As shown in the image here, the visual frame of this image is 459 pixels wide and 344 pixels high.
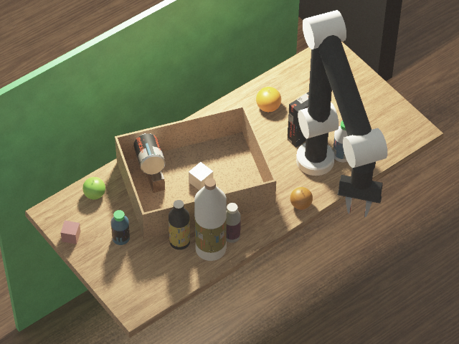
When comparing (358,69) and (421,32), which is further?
(421,32)

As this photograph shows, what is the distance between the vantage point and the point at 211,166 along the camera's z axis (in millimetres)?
4591

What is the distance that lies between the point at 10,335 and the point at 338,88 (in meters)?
1.743

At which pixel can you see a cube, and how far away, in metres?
(199,175), 4.504 metres

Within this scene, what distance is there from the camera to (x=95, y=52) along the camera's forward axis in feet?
14.828

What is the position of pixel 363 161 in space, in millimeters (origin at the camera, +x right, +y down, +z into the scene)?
(355, -28, 4076)

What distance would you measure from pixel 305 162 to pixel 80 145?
0.725 m

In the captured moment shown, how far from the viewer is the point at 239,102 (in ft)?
15.587

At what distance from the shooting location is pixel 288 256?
547.2 cm

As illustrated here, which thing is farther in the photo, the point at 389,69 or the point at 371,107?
the point at 389,69

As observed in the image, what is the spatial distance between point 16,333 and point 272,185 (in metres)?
1.311

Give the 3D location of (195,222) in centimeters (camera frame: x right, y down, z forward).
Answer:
(-9.5, 14.2, 429.2)

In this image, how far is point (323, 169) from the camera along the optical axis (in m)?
4.553

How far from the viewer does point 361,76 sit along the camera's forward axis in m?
4.821

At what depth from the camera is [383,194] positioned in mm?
5645

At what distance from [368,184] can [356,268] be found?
1.289 m

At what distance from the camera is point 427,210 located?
5.601 meters

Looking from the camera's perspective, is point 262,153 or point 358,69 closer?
point 262,153
